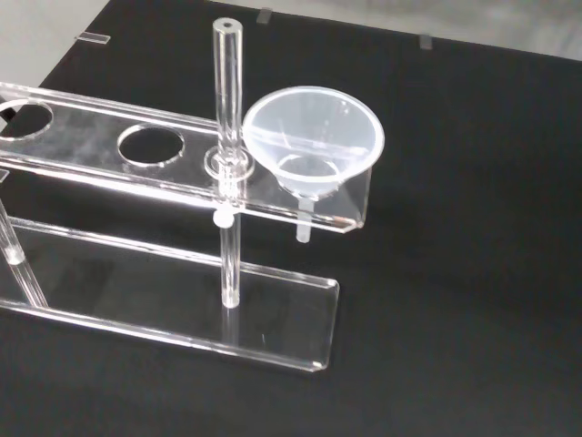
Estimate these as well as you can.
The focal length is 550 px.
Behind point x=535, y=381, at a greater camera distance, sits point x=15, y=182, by 98 mm.
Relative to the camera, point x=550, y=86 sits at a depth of 817 mm.
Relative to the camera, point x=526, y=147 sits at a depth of 719 mm.
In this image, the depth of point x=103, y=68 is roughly 745 mm.
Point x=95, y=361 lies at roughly 472 mm from the camera.
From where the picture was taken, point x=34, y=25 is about 1204 mm away.
